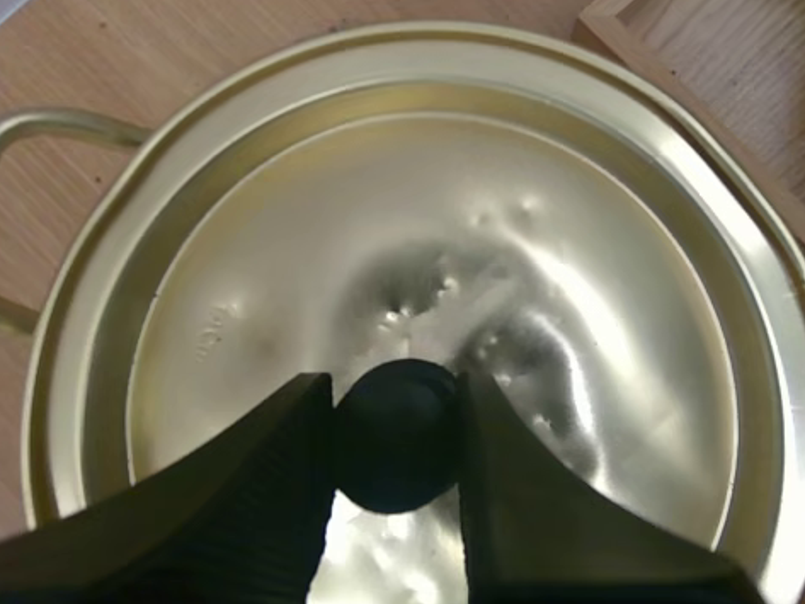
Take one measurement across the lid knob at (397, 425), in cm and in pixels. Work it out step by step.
Actual size ≈ 2.7 cm
Edges: (397, 361), (397, 512)
Size in pixels = 512 − 361 = 151 px
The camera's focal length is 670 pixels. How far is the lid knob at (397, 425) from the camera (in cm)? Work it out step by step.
Depth = focal length × actual size ÷ size in pixels = 670 × 2.7 ÷ 151 = 12.0 cm
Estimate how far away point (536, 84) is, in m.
0.144
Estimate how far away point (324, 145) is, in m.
0.149
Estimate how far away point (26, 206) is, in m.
0.228
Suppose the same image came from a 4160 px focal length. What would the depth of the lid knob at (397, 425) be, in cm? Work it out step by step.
Depth = focal length × actual size ÷ size in pixels = 4160 × 2.7 ÷ 151 = 74.4 cm
